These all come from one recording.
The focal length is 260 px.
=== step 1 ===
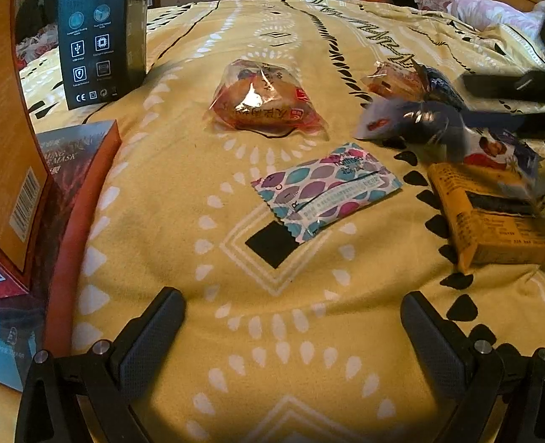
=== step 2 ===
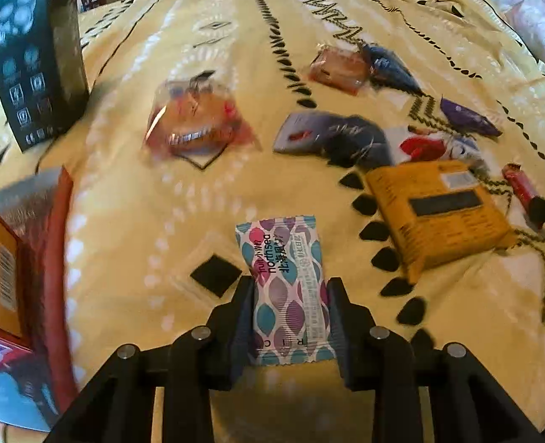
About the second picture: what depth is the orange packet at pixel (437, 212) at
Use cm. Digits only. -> 12.6
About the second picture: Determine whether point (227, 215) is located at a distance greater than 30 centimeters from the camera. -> No
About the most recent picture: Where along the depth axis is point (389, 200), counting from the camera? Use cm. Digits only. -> 13.8
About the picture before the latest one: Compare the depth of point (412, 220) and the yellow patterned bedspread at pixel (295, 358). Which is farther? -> point (412, 220)
